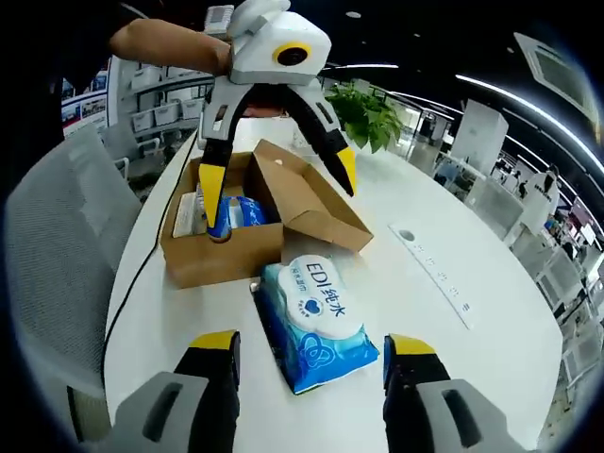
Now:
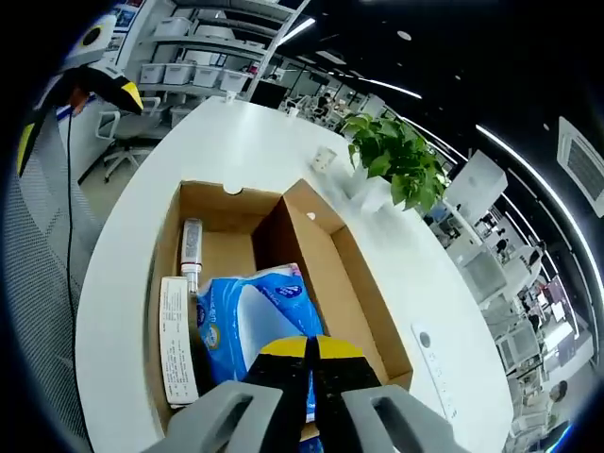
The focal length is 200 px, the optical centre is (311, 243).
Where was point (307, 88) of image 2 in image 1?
hidden
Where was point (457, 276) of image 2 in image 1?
[456, 202]
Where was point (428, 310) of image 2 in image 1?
[412, 218]
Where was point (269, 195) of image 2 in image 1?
[244, 154]
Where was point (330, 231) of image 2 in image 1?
[301, 172]
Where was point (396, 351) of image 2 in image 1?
[356, 226]
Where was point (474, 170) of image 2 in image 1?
[472, 120]
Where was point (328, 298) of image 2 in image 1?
[278, 184]
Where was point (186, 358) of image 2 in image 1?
[190, 215]
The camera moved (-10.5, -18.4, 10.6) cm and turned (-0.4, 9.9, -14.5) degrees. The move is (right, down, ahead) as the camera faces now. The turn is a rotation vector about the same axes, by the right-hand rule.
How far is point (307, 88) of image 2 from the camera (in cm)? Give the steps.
Match in image 1: hidden, so can't triangulate
Depth ≈ 506.9 cm
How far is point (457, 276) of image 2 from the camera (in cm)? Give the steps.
Match in image 1: (456, 202)
Lens distortion: too large to triangulate
Depth ≈ 70.7 cm
